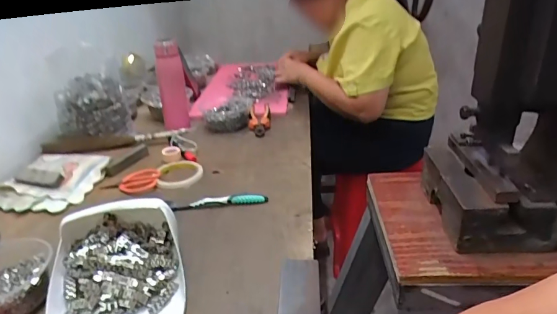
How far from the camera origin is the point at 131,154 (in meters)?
0.861

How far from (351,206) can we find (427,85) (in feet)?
1.565

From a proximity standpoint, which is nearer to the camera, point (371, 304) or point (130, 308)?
point (130, 308)

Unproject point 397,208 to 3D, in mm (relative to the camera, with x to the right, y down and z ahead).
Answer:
(213, 93, 718)

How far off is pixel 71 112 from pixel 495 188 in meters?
0.857

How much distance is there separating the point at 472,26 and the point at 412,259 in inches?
77.03

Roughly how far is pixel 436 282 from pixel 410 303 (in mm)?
50

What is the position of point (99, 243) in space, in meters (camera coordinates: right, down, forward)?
(-0.233, 0.113, 0.522)

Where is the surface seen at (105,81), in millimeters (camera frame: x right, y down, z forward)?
(-401, -175, 930)

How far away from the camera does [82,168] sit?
2.587 ft

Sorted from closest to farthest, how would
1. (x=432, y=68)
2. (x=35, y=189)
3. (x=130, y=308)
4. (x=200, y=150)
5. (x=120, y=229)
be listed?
(x=130, y=308) < (x=120, y=229) < (x=35, y=189) < (x=200, y=150) < (x=432, y=68)

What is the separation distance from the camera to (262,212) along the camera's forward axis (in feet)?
2.229

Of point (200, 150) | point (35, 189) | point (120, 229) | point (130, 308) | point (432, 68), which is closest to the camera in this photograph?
point (130, 308)

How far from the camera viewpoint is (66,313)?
468mm

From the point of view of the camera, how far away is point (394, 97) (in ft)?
3.828

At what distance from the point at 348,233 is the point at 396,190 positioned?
0.706m

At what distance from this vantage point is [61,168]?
779 millimetres

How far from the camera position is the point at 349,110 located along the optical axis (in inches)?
45.42

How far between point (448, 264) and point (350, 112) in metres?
0.648

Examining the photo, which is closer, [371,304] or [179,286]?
[179,286]

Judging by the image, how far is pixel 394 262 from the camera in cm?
58.9

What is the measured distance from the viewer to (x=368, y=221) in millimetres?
847
